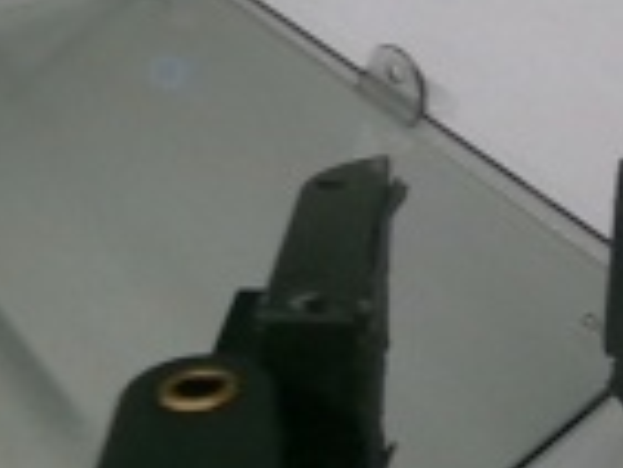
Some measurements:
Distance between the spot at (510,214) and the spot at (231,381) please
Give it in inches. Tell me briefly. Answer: distance from the spot at (510,214) to the spot at (231,381) is roughly 5.7in
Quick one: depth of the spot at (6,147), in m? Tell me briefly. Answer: Looking through the camera, the spot at (6,147) is about 0.246m away.
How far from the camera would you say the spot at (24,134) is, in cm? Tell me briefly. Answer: Looking through the camera, the spot at (24,134) is about 24.7cm away.
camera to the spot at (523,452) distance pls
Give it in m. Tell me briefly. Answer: The spot at (523,452) appears at a camera distance of 0.173m.
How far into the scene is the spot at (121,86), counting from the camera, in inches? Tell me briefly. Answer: The spot at (121,86) has a depth from the camera of 9.9in.
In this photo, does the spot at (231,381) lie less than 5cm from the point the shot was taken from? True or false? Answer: false
